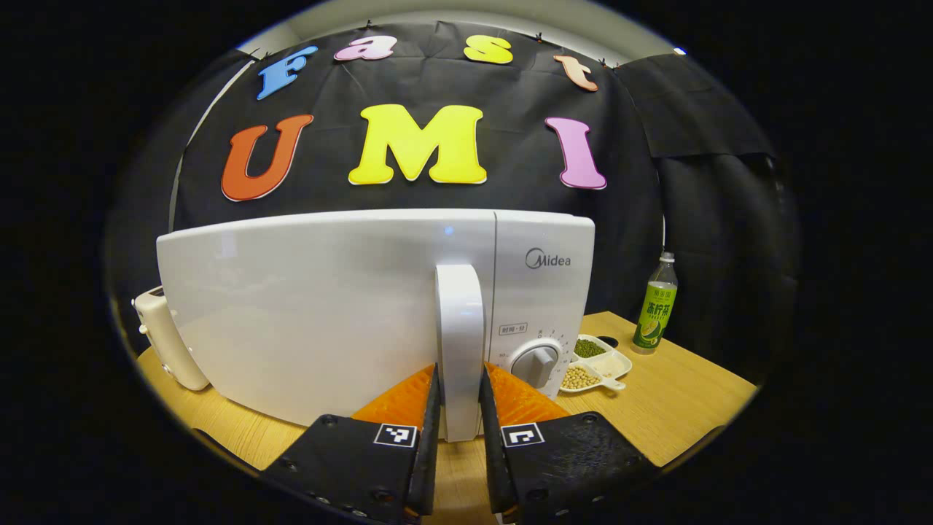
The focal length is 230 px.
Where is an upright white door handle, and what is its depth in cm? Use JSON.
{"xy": [459, 321], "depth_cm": 10.0}
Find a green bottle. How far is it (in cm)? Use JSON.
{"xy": [654, 306], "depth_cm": 28.4}
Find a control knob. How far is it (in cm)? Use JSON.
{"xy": [536, 361], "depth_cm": 13.2}
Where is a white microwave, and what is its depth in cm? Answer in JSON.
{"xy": [328, 306], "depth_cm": 11.1}
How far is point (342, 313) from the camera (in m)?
0.114
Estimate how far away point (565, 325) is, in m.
0.138
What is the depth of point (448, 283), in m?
0.106
